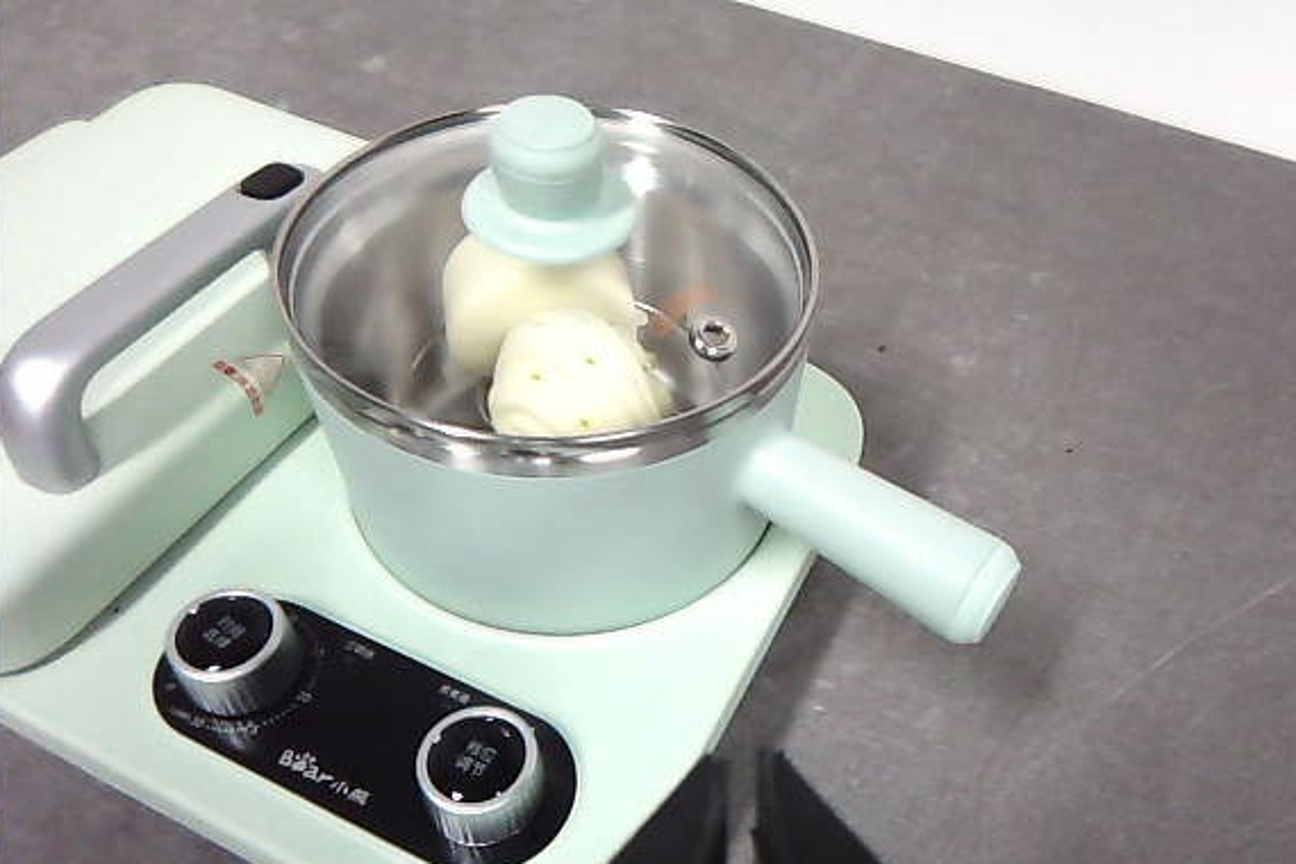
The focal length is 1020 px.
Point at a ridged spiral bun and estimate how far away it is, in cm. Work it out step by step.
Location: (578, 376)
Edges: (494, 374), (658, 374)
Size in the image = 658 - 494 = 164 px
True size ≈ 5.0 cm
Distance from the camera = focal length · true size / size in the image = 1020 · 5.0 / 164 = 31.1 cm
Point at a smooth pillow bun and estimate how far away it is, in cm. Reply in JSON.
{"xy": [496, 294], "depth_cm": 32.9}
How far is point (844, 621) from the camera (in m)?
0.410
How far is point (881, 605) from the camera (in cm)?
41.6
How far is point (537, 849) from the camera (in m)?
0.284
